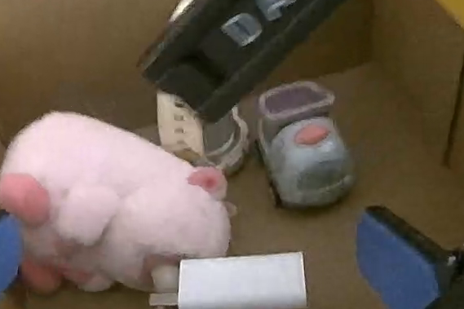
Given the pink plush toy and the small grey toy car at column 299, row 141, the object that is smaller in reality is the small grey toy car.
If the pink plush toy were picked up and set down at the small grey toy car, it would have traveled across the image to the right.
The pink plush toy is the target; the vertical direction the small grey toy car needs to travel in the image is down.
